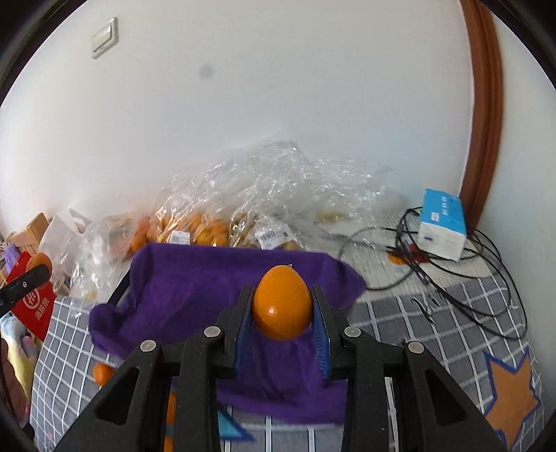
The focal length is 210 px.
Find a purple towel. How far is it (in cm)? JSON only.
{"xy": [180, 288], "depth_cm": 30.5}
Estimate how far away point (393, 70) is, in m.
0.257
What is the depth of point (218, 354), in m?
0.068
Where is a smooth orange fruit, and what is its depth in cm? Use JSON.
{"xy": [282, 306], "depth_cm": 9.4}
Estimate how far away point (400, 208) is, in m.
0.419
